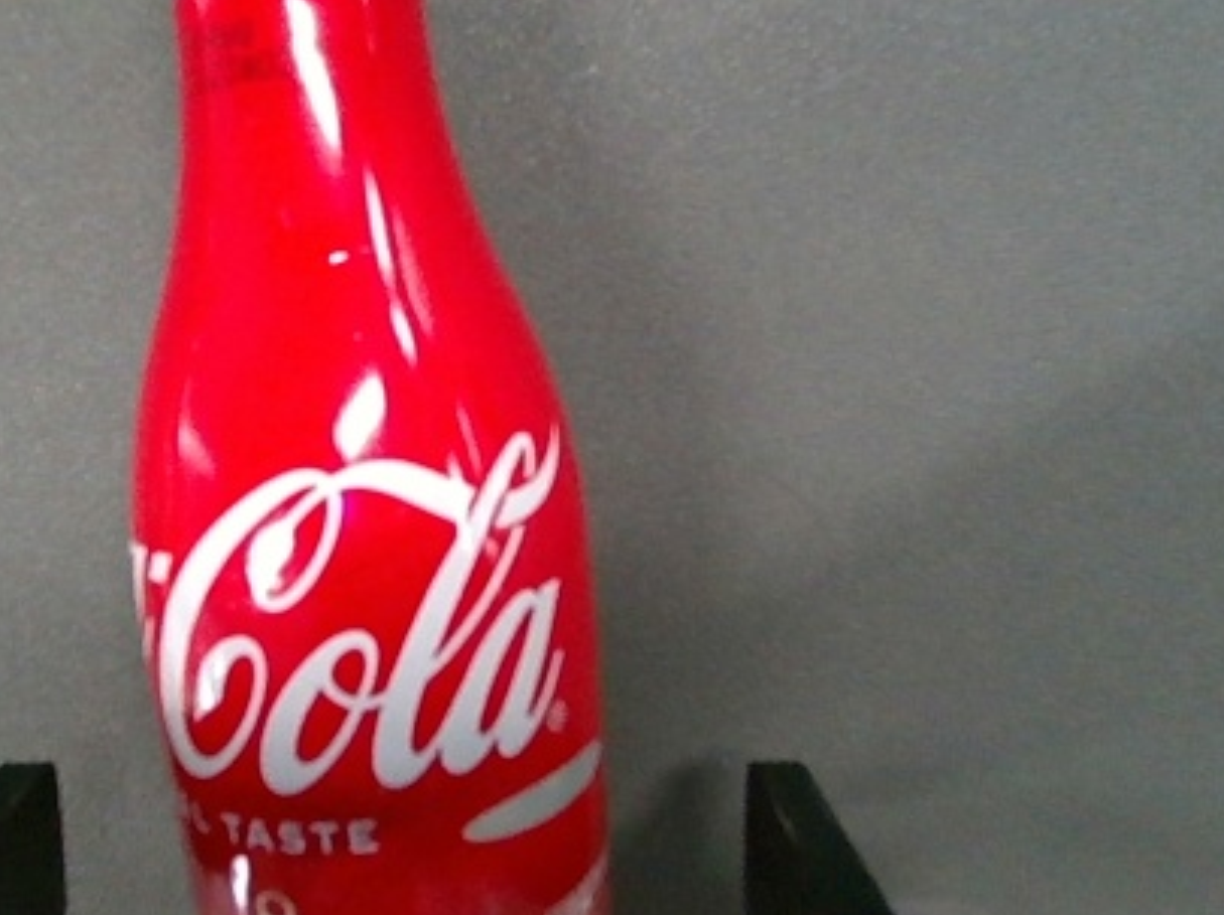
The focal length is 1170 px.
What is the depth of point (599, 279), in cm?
15.7
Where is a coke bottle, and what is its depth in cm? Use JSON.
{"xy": [361, 536], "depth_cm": 11.1}
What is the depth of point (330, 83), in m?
0.117
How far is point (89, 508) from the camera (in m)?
0.164
